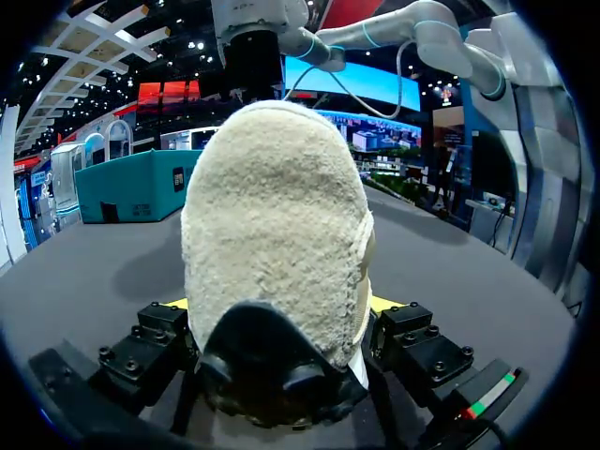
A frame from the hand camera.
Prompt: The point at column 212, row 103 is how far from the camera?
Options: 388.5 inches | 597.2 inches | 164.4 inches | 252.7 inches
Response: 164.4 inches

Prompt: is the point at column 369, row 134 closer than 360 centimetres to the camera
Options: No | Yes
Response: Yes

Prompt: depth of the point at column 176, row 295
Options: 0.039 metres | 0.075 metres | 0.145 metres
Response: 0.145 metres

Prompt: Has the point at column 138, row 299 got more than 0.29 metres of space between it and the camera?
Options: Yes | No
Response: No

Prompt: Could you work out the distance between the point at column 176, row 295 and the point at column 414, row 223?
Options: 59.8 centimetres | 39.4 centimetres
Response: 39.4 centimetres

